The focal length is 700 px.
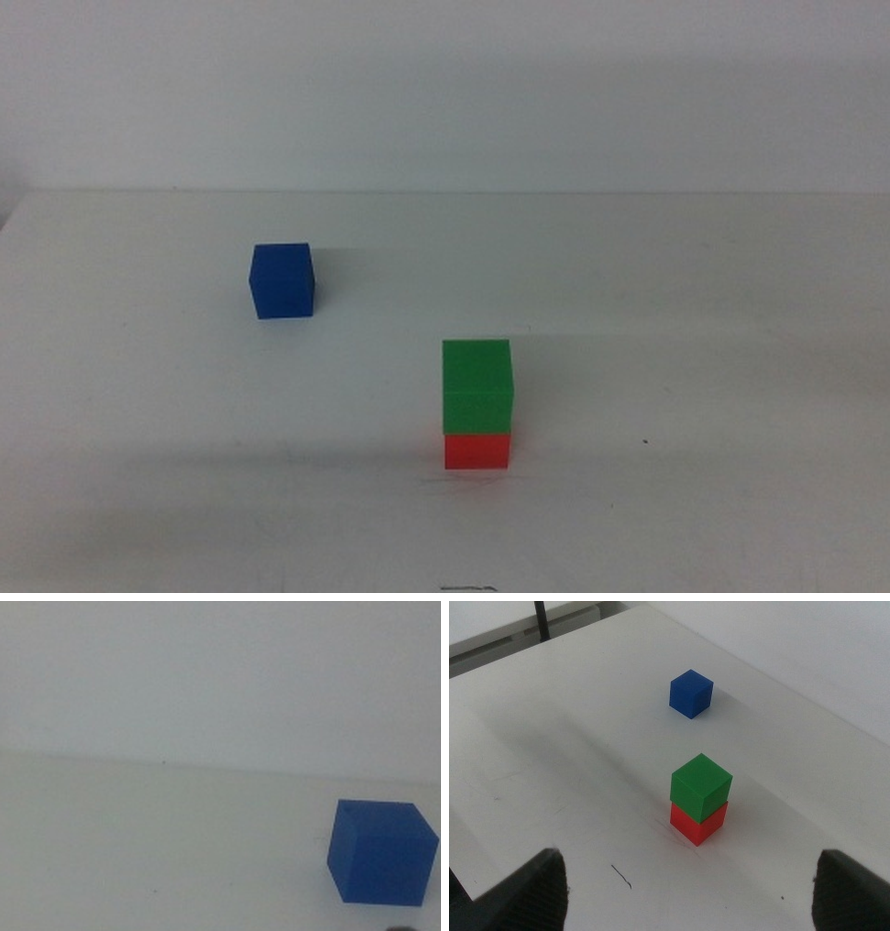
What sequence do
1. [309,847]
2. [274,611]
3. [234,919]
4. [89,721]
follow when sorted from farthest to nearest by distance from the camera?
1. [89,721]
2. [274,611]
3. [309,847]
4. [234,919]

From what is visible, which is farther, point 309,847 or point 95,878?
point 309,847

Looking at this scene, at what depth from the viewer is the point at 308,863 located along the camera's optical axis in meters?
0.519

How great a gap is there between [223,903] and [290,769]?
230 mm

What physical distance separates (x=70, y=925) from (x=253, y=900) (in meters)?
0.122

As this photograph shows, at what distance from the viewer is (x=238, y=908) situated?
0.457m

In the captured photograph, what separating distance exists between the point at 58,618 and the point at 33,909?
0.911ft

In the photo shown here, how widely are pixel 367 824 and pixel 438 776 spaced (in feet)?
0.749

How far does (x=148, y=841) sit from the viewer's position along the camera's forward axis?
529mm

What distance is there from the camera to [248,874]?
0.497m

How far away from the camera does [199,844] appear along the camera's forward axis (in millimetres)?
532

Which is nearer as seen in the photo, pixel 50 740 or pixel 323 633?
pixel 323 633

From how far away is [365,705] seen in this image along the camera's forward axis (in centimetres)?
63.9

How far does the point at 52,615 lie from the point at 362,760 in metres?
0.304

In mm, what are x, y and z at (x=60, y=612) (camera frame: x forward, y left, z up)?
(601, 137, 131)

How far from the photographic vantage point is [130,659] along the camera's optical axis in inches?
24.38

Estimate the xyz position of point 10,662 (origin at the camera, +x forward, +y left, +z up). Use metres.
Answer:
(0.620, 0.187, 0.093)

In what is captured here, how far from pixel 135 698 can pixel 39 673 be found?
8.8 centimetres

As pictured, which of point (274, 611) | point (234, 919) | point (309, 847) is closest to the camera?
point (234, 919)

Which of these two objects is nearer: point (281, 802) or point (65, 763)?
point (281, 802)

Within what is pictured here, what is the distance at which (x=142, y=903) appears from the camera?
17.79 inches

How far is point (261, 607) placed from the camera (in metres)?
0.602

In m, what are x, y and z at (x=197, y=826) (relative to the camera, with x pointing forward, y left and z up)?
(0.561, 0.018, -0.048)
